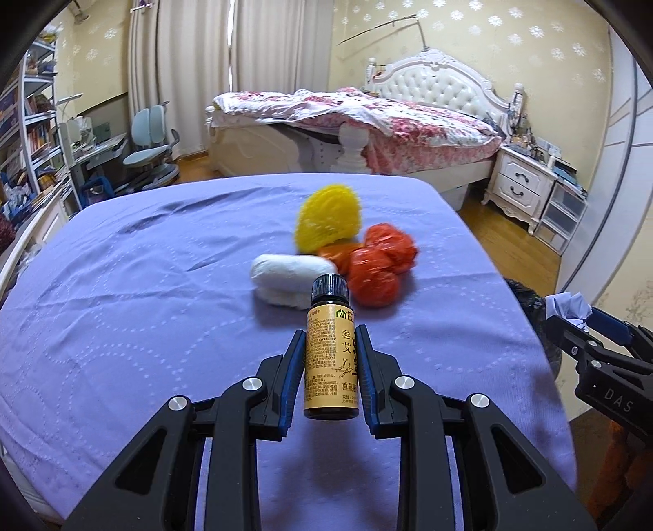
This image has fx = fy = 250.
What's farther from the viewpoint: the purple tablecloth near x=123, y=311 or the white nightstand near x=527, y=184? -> The white nightstand.
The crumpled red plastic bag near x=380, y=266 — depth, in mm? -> Roughly 186 mm.
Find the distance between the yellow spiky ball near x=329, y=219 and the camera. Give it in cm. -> Roughly 21.6 cm.
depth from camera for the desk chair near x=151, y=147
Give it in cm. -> Roughly 171.1 cm.
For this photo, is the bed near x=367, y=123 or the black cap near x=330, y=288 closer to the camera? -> The black cap.
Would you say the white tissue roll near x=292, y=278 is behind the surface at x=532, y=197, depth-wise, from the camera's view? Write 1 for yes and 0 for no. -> 0
